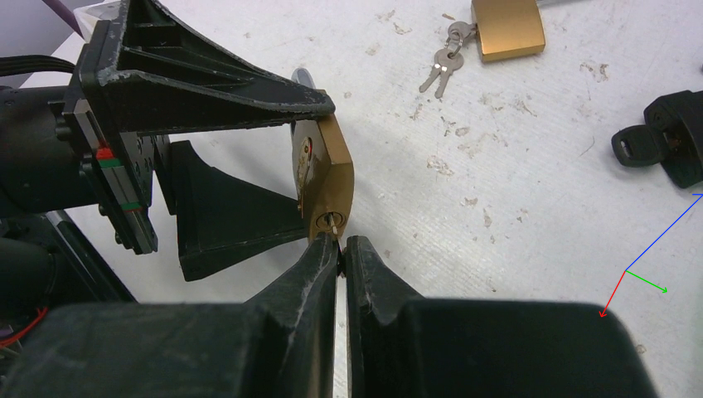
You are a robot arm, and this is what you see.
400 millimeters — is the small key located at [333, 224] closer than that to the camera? yes
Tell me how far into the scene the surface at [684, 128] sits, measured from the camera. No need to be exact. 205 millimeters
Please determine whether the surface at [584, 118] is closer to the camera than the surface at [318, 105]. no
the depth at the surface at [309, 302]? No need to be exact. 79 millimeters
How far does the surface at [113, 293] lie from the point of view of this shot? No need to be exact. 293 millimeters
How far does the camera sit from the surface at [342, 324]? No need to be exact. 243 millimeters
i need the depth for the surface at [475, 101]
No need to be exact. 274 millimeters
